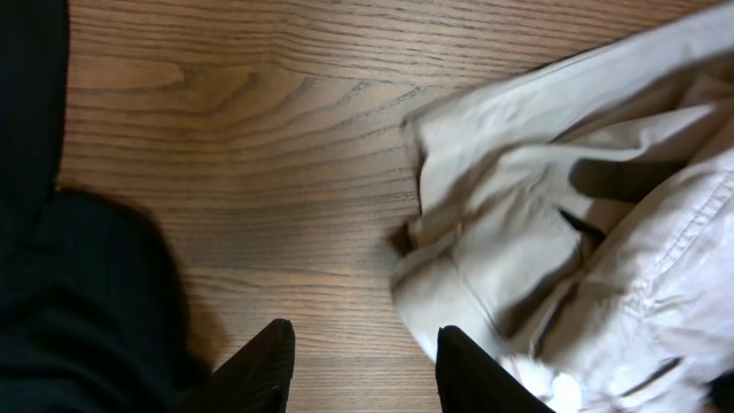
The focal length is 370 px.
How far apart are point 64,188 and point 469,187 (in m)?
0.242

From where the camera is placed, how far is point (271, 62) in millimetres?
206

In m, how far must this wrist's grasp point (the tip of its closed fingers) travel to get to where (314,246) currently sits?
0.152

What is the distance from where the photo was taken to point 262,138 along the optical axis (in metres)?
0.218

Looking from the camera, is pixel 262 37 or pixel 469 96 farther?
pixel 469 96

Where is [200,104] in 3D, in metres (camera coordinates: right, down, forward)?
(-0.095, -0.058, 0.209)

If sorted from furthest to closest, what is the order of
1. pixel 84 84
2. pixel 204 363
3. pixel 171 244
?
pixel 204 363 > pixel 171 244 > pixel 84 84

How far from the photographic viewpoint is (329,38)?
0.675 feet

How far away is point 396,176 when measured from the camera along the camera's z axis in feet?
0.770

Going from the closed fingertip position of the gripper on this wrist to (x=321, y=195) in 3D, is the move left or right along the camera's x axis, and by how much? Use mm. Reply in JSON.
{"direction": "left", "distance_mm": 28}

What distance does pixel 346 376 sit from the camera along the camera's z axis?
0.279 m

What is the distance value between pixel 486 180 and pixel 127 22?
21.9 cm

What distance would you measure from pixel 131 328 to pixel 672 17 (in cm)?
37.9

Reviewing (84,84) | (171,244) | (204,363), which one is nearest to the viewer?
(84,84)

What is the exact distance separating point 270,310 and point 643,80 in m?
0.280

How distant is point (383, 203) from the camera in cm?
23.9

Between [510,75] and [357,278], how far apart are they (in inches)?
6.33

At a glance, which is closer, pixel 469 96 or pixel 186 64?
pixel 186 64

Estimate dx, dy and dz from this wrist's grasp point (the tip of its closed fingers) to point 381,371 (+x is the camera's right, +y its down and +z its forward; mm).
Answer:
(11, 90, 186)

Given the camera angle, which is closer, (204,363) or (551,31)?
(551,31)

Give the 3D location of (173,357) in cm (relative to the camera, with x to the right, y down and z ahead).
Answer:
(-12.4, 9.6, 23.6)

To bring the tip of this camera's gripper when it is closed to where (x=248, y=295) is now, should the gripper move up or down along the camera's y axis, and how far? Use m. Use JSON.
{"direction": "down", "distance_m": 0.025}

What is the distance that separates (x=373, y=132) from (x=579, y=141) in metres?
0.127

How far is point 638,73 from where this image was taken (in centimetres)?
22.5

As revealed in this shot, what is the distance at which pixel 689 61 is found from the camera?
0.225 m

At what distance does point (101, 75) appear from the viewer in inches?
7.82

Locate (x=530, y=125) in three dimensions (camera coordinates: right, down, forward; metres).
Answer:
(0.100, -0.050, 0.228)
